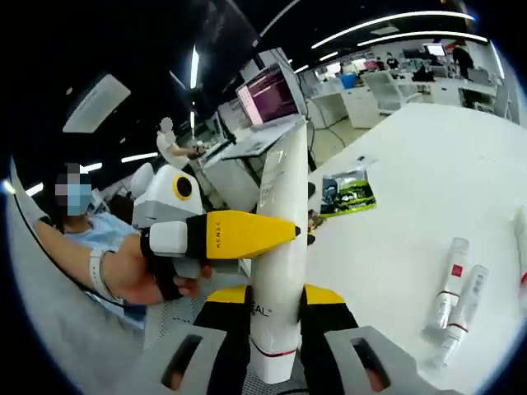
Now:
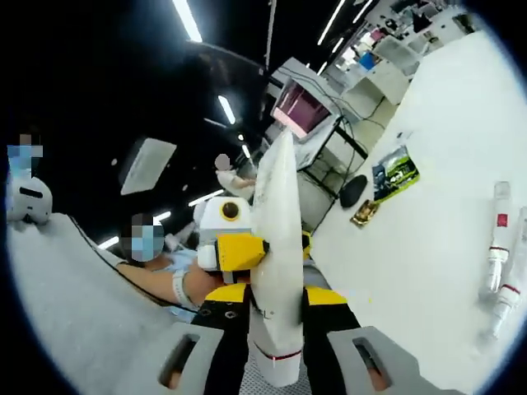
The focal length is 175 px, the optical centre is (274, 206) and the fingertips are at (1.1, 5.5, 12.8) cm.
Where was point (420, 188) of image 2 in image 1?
[373, 216]
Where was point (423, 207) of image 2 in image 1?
[374, 236]
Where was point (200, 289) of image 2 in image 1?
[122, 277]
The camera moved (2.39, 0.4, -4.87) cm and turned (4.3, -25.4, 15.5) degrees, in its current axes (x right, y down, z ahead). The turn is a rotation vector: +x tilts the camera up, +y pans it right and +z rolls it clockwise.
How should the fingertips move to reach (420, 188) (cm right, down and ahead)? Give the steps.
Match in image 1: (373, 216)
Lens distortion: too large to triangulate
Depth by eye: about 21.7 cm
Right of the camera: about 24.6 cm
Down from the camera: about -3.1 cm
From the fingertips = (right, down, depth) - fingertips = (24.6, -3.1, 21.7) - (1.1, 5.5, 12.8) = (23.5, -8.6, 8.9) cm
If I closed now, would that point be between the fingertips? no
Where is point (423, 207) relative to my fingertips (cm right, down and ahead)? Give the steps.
Match in image 1: (374, 236)
Lens distortion: too large to triangulate
Depth by eye: about 19.3 cm
Right of the camera: about 22.6 cm
Down from the camera: about 0.2 cm
From the fingertips = (right, down, depth) - fingertips = (22.6, 0.2, 19.3) - (1.1, 5.5, 12.8) = (21.5, -5.3, 6.5) cm
If I closed now, would that point be between the fingertips? no
